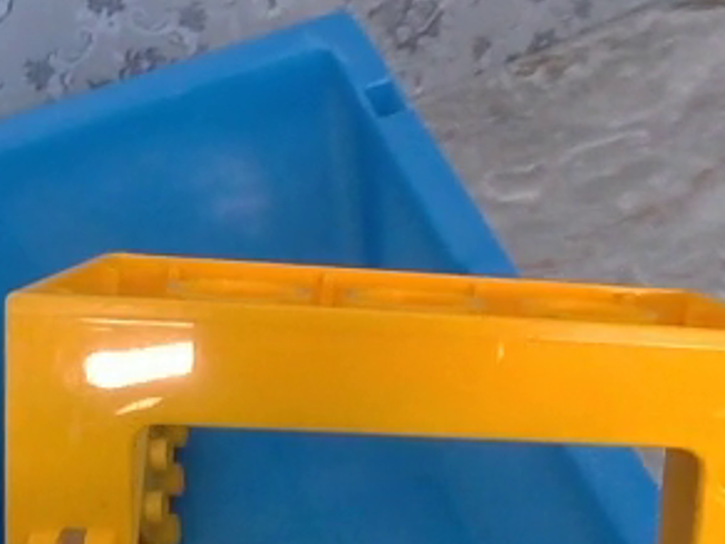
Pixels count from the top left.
The range from the camera to the spot at (x=197, y=95) is 0.244m.
The photo places the spot at (x=443, y=45) at a depth of 0.410m.
From the viewpoint of this photo, the spot at (x=120, y=1) is 0.326m away.
The camera sees the spot at (x=108, y=175) at a depth of 0.251m.
Given the spot at (x=520, y=346) and the spot at (x=214, y=160), the farther one from the lens is the spot at (x=214, y=160).
Straight-line distance, the spot at (x=197, y=95) to the spot at (x=281, y=63): 0.023m.
The spot at (x=281, y=63) is at a depth of 0.247m.
